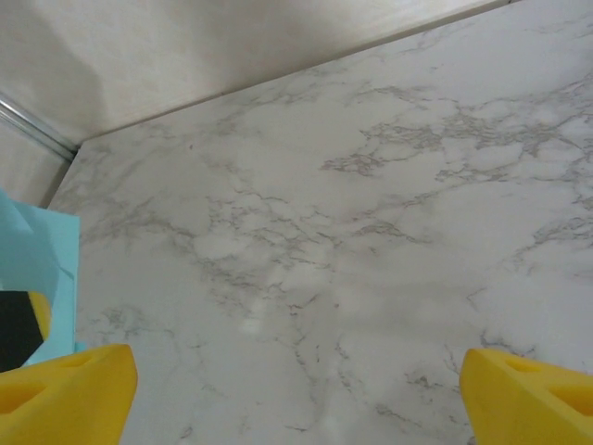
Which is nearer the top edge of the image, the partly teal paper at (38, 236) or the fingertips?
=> the partly teal paper at (38, 236)
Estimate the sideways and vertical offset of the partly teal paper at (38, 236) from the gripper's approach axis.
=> 20.0 cm to the left, then 5.2 cm down
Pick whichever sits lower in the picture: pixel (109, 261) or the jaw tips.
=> the jaw tips
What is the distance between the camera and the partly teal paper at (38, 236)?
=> 27.7 cm
